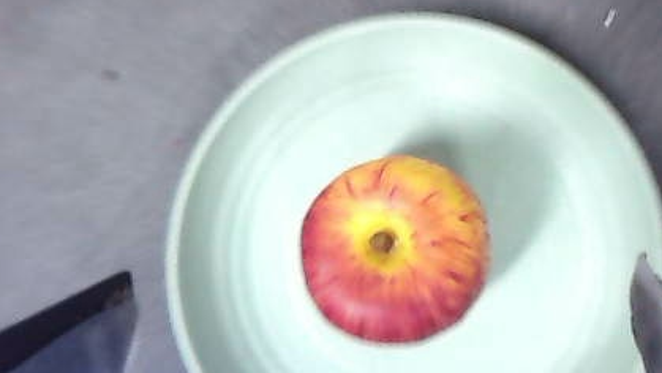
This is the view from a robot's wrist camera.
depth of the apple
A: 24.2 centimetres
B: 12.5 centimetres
A
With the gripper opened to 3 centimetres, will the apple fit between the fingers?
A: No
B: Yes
A
